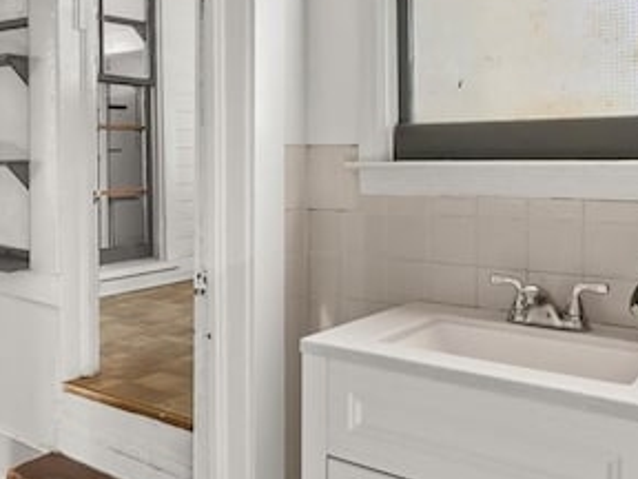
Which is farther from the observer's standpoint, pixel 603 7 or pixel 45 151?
pixel 45 151

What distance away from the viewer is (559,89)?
1.54 m

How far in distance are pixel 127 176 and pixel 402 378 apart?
243 cm

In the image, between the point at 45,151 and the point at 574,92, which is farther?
the point at 45,151

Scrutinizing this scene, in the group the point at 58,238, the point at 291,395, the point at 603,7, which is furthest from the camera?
the point at 58,238

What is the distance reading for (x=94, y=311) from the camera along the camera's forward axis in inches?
93.7

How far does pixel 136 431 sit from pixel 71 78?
1157mm

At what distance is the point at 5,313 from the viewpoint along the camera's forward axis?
2491mm

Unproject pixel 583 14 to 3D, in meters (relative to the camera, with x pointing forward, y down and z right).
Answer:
(1.50, -0.49, 0.56)

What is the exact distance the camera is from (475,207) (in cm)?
161

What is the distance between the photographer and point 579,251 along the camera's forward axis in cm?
150

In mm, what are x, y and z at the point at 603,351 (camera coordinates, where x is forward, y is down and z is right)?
(1414, 204, 535)

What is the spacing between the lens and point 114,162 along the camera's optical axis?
3.32 metres

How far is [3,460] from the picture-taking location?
2.53 m

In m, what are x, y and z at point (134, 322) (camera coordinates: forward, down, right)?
(2.98, 0.34, -0.79)

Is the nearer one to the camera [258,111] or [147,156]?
[258,111]

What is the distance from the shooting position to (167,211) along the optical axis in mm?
3517

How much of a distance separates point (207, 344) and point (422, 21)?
941mm

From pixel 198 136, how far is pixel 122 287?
6.29 feet

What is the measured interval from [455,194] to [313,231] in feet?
1.30

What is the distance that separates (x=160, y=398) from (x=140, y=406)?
0.09 m

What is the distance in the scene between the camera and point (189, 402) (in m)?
2.08

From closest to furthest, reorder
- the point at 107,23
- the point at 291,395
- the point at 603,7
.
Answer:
the point at 603,7 → the point at 291,395 → the point at 107,23
